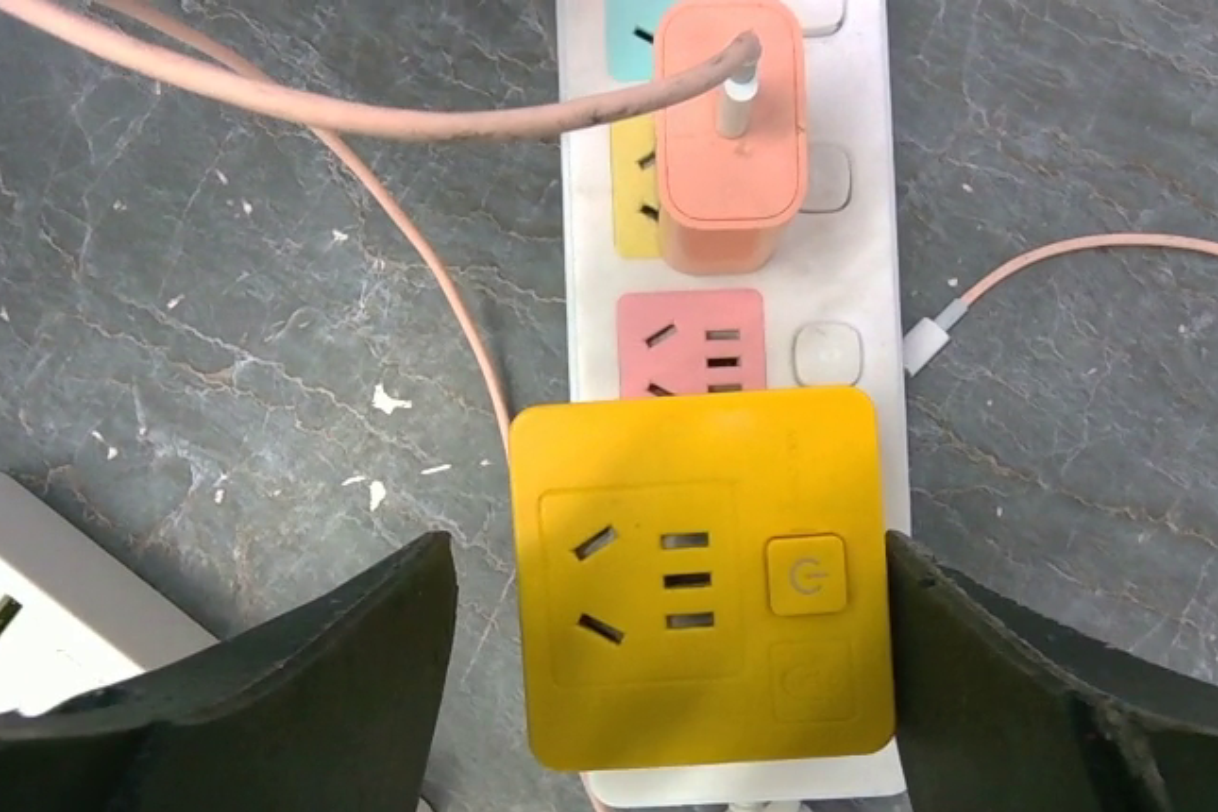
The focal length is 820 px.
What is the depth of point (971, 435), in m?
0.219
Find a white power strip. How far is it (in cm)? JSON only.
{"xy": [21, 622], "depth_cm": 18.7}
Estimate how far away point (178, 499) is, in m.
0.218
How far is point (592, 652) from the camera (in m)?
0.126
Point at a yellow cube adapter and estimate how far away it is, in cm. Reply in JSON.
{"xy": [699, 524], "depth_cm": 12.7}
